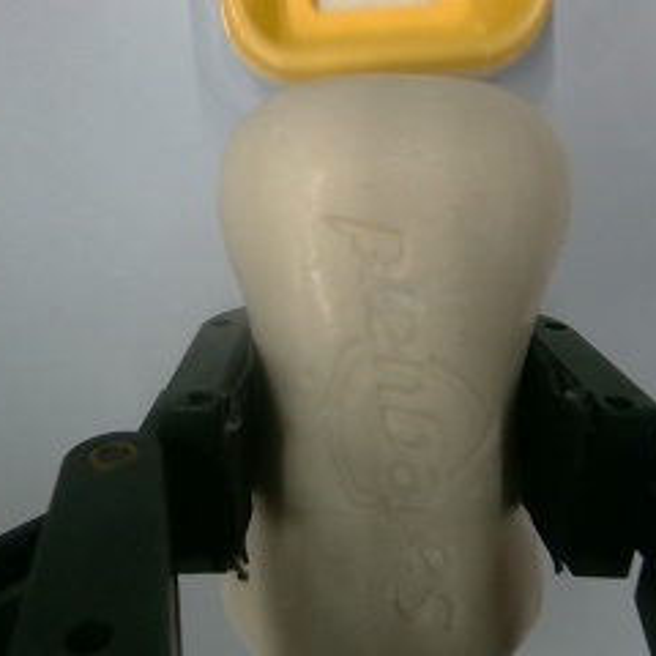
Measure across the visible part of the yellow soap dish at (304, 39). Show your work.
Physical size ≈ 8.5 cm
Opposite edges: (230, 41), (534, 41)
Size in the image = 534 - 230 = 304 px
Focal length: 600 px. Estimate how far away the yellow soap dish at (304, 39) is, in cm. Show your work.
Depth = focal length · physical size / size in the image = 600 · 8.5 / 304 = 16.8 cm
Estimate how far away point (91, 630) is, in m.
0.044
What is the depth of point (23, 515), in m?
0.225
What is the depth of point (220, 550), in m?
0.070
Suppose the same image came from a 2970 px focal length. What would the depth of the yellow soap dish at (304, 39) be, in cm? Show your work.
Depth = focal length · physical size / size in the image = 2970 · 8.5 / 304 = 83.0 cm
